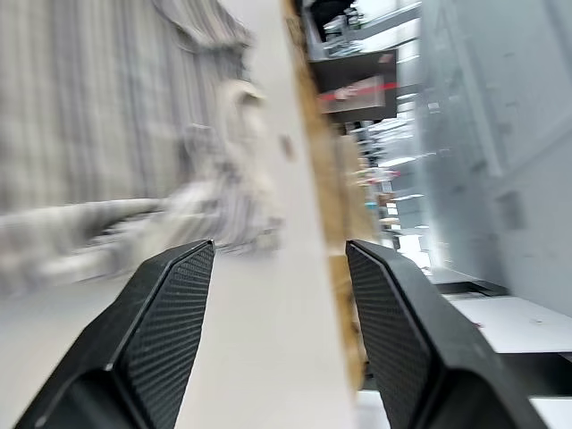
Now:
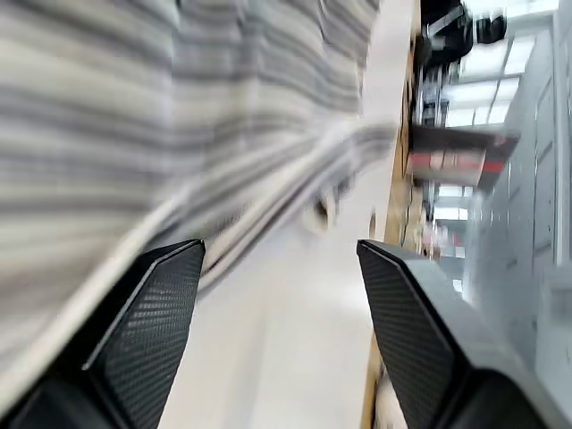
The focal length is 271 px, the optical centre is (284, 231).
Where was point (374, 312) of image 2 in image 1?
on the gripper
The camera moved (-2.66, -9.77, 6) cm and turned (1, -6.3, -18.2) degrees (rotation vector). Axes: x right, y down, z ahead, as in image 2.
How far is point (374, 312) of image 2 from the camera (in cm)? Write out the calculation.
Match in image 1: it moves with the camera, so can't triangulate
Depth by eye ≈ 9.1 cm
